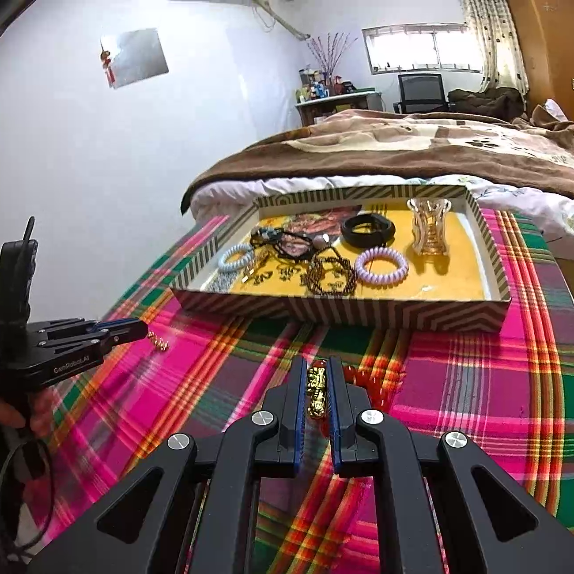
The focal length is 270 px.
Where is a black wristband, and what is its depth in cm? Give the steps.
Pixel: (382, 232)
Opposite edges: (341, 234), (395, 226)
Size in pixels = √((395 - 341)² + (234 - 226)²) = 55 px
Physical size ≈ 6.1 cm
Distance = focal length · physical size / size in pixels = 270 · 6.1 / 55 = 29.9 cm
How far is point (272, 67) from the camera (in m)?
1.767
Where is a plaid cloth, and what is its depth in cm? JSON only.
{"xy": [522, 389], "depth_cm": 13.7}
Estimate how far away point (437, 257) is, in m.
0.256
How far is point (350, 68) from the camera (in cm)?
200.7
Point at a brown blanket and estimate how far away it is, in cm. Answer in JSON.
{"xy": [412, 144], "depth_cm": 79.8}
